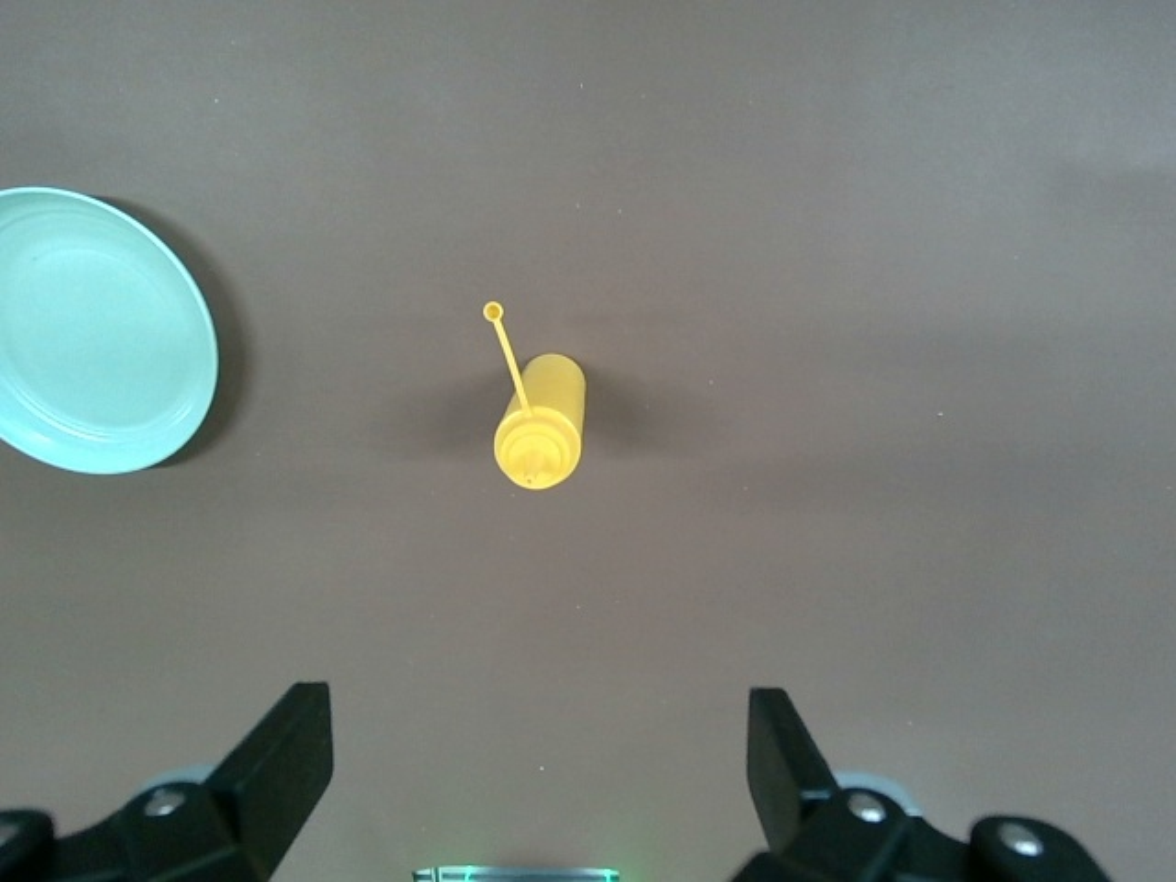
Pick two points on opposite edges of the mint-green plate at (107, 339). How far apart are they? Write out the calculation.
Physical size ≈ 19.1 cm
Edge pixels: (108, 206), (108, 473)
Size in pixels = 473 - 206 = 267 px
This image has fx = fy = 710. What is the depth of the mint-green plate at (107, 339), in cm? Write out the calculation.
Depth = focal length * physical size / size in pixels = 710 * 19.1 / 267 = 50.8 cm
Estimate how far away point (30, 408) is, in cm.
51.9
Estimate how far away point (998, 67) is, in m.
0.446
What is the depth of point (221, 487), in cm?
54.9
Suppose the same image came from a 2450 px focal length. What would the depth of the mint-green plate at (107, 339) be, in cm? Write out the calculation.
Depth = focal length * physical size / size in pixels = 2450 * 19.1 / 267 = 175.3 cm
